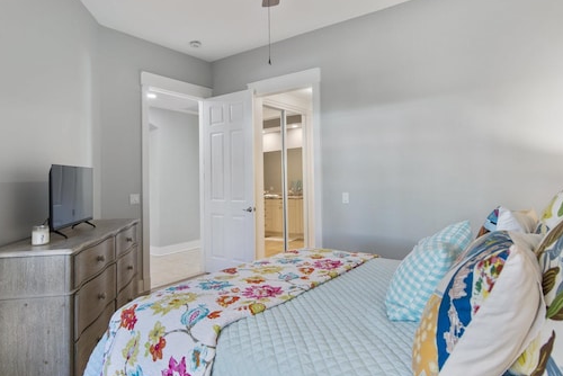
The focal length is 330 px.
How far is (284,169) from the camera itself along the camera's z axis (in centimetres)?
531

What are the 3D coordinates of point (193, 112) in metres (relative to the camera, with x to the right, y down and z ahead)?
(-1.61, -1.39, 6.01)

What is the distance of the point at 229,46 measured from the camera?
157 inches

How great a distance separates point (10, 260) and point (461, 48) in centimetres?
346

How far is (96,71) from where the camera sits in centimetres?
329

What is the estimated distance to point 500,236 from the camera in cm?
98

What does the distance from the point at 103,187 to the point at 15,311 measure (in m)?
1.87

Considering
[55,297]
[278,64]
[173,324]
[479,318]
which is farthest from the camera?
[278,64]

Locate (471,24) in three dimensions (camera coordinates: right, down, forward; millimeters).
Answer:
(1565, -1358, 2711)

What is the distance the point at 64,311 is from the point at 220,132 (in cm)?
286

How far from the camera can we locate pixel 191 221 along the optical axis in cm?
621

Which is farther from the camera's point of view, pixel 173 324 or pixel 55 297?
pixel 55 297

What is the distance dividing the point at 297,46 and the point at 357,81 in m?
0.87

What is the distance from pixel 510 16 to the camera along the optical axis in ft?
8.38

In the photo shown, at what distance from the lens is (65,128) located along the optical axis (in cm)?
268

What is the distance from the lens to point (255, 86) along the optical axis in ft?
13.3

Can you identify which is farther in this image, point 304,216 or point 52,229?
point 304,216

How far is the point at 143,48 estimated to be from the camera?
3738 millimetres

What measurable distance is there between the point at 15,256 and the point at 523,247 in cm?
219

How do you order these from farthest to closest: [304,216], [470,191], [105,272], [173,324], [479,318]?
[304,216], [470,191], [105,272], [173,324], [479,318]

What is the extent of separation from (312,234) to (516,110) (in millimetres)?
3501

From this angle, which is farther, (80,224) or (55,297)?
(80,224)

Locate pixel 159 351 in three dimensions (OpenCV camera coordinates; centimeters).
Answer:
(-43, 57, 121)
